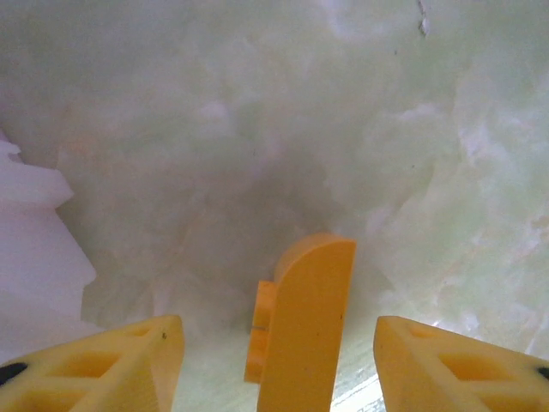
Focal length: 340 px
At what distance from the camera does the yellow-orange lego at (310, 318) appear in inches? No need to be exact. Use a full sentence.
Along the camera's viewing axis, the yellow-orange lego at (310, 318) is 3 inches out.
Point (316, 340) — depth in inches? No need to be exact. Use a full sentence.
Along the camera's viewing axis, point (316, 340) is 3 inches out.
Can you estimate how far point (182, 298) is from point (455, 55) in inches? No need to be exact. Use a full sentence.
The real-world distance between point (455, 55) and point (182, 298) is approximately 5 inches.
